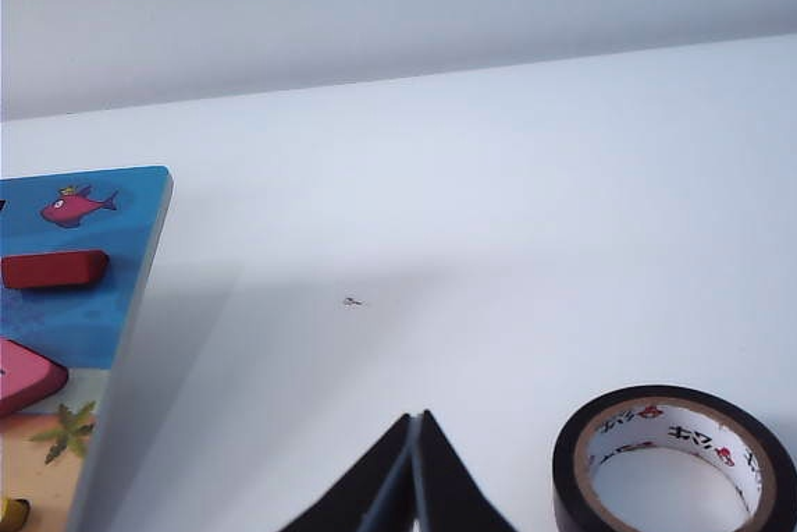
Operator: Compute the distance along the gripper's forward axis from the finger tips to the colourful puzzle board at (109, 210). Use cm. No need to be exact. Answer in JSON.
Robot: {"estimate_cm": 13}
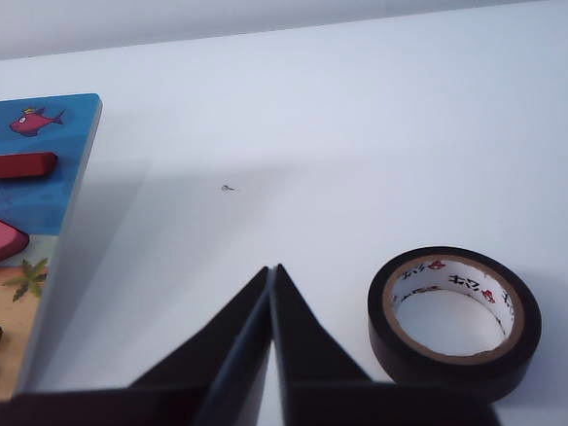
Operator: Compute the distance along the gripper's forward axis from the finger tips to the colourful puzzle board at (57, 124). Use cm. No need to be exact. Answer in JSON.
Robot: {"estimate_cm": 13}
